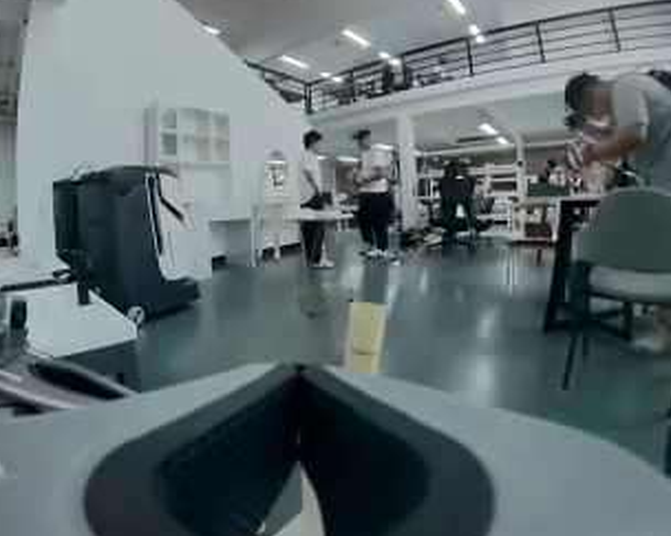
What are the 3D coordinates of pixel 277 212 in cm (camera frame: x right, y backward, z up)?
(-79.0, -439.1, 73.4)

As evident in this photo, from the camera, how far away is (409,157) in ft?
19.53

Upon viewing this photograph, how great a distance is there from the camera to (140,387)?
2.689 feet

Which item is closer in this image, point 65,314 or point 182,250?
point 65,314

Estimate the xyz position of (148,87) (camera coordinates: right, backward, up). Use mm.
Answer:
(-1992, -2849, 1874)

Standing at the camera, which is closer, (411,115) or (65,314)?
(65,314)

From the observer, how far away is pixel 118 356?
76.2 cm

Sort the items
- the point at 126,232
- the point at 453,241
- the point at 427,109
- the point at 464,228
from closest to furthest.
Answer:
the point at 126,232 < the point at 464,228 < the point at 453,241 < the point at 427,109

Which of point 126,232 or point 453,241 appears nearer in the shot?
point 126,232

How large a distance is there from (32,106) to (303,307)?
247.4 centimetres

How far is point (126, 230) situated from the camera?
1.88 meters

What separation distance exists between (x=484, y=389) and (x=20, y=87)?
3271mm

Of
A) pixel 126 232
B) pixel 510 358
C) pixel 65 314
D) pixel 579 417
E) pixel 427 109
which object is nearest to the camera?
pixel 65 314

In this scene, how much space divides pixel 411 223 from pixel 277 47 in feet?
18.36

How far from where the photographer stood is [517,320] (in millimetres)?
2004

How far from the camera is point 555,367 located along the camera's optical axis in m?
1.42

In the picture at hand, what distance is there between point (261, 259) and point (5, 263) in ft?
9.94

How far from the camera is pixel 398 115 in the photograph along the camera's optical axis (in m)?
5.84

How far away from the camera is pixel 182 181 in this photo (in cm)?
329.9

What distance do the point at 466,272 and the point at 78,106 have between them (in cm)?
406.5

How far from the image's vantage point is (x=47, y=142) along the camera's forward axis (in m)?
1.72

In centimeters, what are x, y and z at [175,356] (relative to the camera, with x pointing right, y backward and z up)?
(-83.4, -166.4, -49.5)

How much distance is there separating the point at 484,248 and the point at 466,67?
3.52 meters
